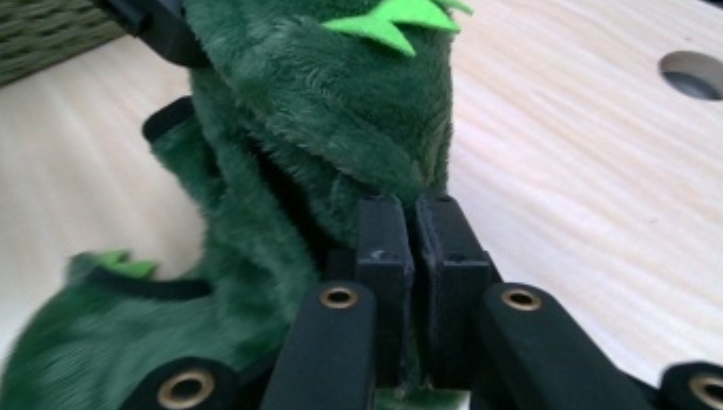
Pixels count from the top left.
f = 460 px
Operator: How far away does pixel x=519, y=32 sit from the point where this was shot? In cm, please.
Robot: About 33.0 cm.
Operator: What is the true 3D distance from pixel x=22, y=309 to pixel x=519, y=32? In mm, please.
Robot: About 344 mm.
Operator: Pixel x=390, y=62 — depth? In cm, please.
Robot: About 9.8 cm from the camera.
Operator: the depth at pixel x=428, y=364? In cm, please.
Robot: Around 7.9 cm.
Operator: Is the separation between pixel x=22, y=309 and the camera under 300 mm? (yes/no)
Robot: Yes.
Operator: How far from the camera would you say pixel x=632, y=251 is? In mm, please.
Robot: Close to 231 mm.
